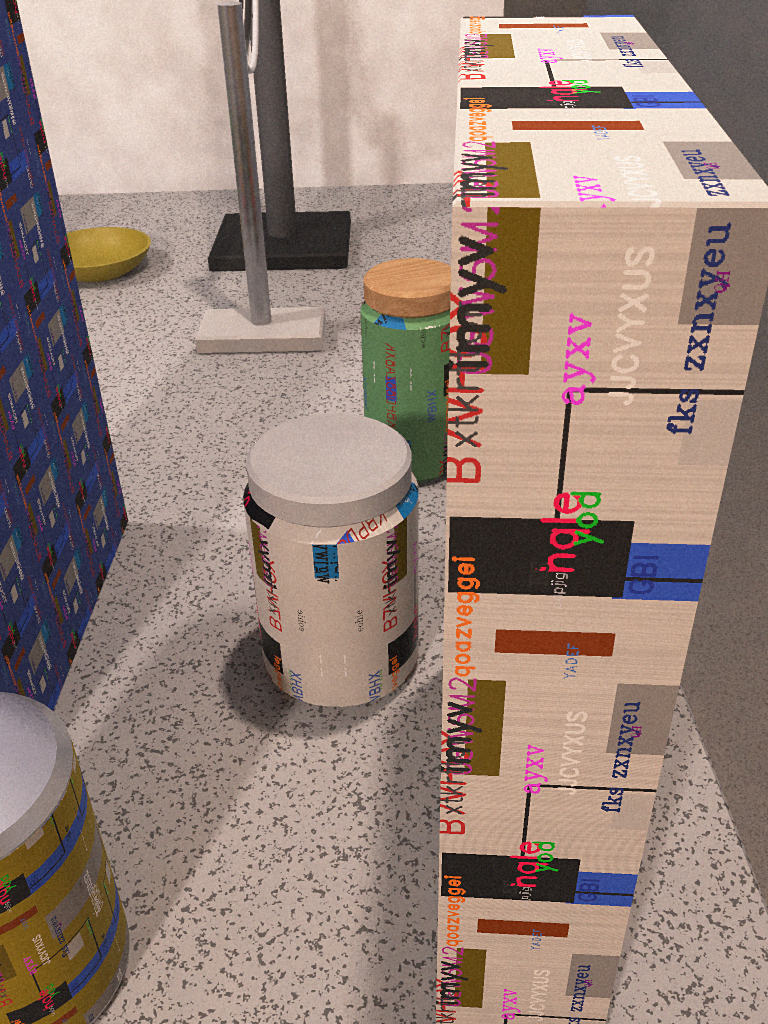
Operator: Checking: how far is the bowl near 106,251 from the jar near 334,557? Report lengths in metres.
Robot: 0.640 m
Operator: Measured from the camera, is the spot at pixel 419,378 farther than the jar near 334,557?
Robot: Yes
Operator: Tell me how far into the scene the bowl near 106,251 sits, measured from the camera. Report lengths in metres.
Robot: 0.930 m
Operator: how far is it the spot at pixel 225,268 to the spot at pixel 429,551
Report lengths in metres.
Robot: 0.456 m
Operator: What is the true 3D distance from the spot at pixel 147,738 to the spot at pixel 444,207? Report lengths in metres.
Robot: 0.745 m
Operator: Does the gap between the lens and the spot at pixel 424,488 exceed 0.5 m?
Robot: Yes
